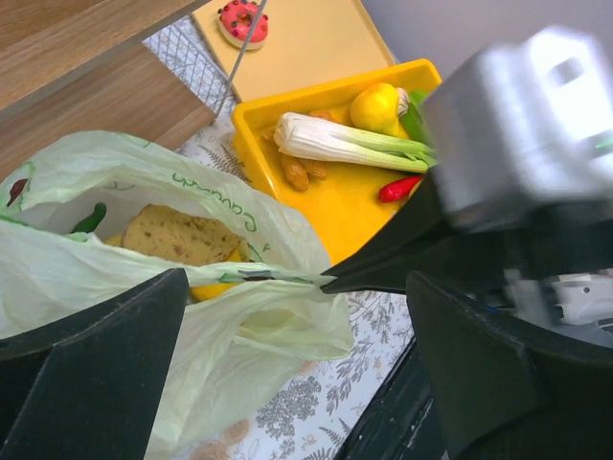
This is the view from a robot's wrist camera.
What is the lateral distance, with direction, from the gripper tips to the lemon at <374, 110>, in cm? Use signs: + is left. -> -10.3
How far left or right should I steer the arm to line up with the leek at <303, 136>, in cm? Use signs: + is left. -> -0.4
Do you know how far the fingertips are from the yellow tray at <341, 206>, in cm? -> 38.5
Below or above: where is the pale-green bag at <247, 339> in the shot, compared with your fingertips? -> below
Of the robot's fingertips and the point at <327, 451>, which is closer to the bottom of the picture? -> the point at <327, 451>
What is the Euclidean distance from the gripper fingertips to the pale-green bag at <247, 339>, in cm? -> 19.1
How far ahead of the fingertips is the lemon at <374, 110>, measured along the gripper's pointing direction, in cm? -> 38.4
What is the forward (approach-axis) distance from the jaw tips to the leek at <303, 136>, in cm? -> 29.1
